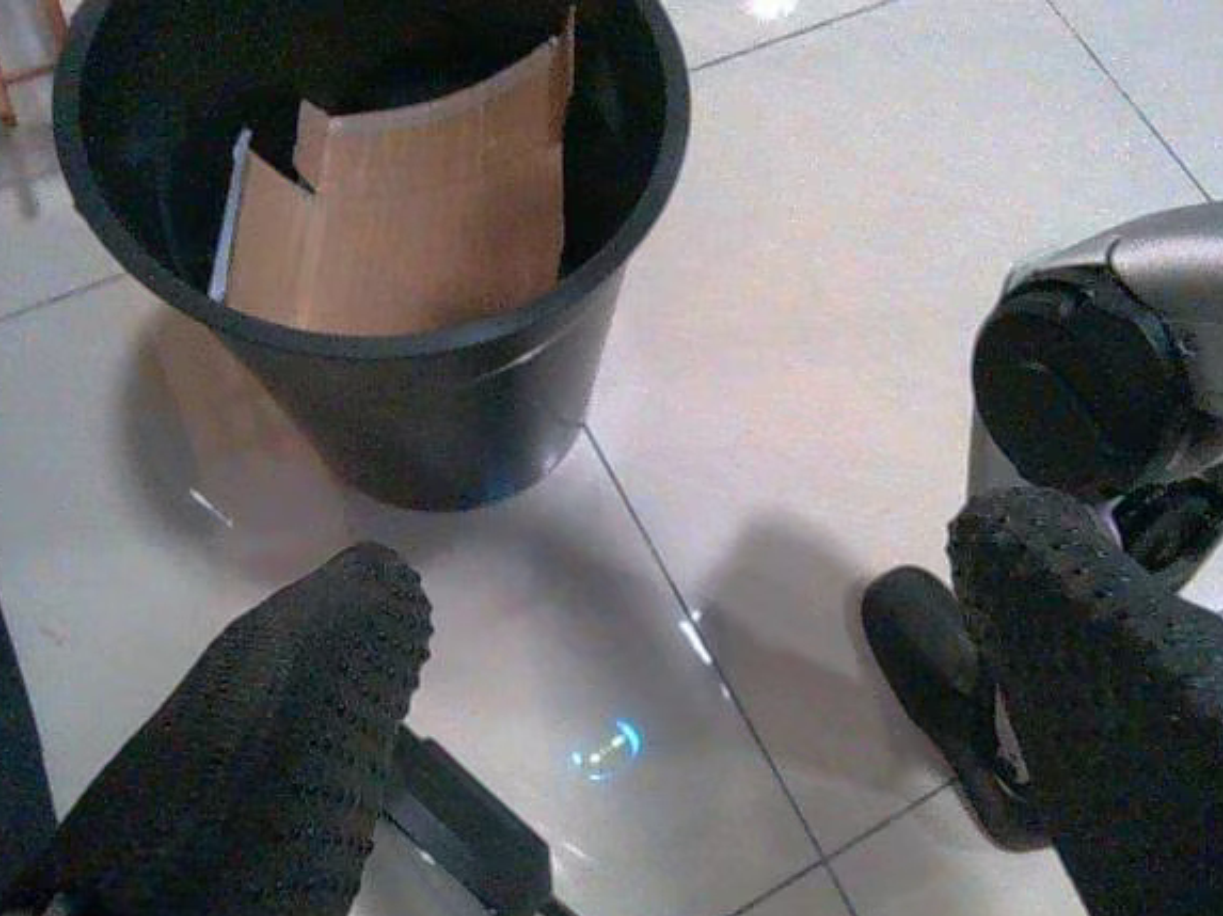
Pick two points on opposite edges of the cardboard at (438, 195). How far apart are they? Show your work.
Actual size ≈ 18.7 cm
Edge pixels: (227, 266), (563, 154)
Size in pixels = √((563 − 227)² + (266 − 154)²) = 354 px
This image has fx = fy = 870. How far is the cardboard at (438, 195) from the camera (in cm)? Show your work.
Distance = focal length × actual size ÷ size in pixels = 870 × 18.7 ÷ 354 = 46.0 cm
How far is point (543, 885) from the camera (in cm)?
22.0
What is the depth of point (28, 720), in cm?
51.7
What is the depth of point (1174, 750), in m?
0.064
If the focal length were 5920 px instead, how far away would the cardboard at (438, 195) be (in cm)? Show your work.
Distance = focal length × actual size ÷ size in pixels = 5920 × 18.7 ÷ 354 = 312.7 cm
